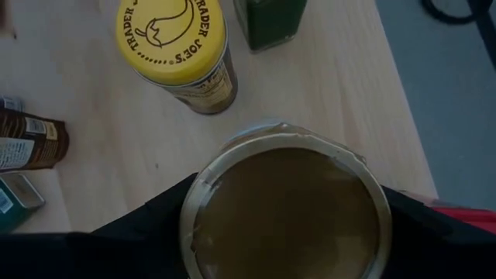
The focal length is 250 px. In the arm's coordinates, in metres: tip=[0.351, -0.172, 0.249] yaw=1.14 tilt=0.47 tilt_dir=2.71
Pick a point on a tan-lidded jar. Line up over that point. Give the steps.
Tan-lidded jar: at (287, 214)
Spot straight below the gripper: (275, 183)
Offset right in the image: about -0.001 m
Offset up in the image: about -0.006 m
Image right, in the arm's axes = (cos(yaw), sin(yaw)) = (cos(1.14), sin(1.14)) = (0.418, 0.909)
Image up, in the arm's axes = (-sin(yaw), cos(yaw)) = (-0.909, 0.418)
Move = offset right * image right + offset up * image up = -0.001 * (0.418, 0.909) + (-0.006) * (-0.909, 0.418) = (0.005, -0.003) m
New position = tip + move = (0.351, -0.172) + (0.005, -0.003) = (0.356, -0.175) m
Distance to move = sqrt(0.005^2 + (-0.003)^2) = 0.006 m
Lined up already (within 0.02 m)? 0.006 < 0.02, so yes
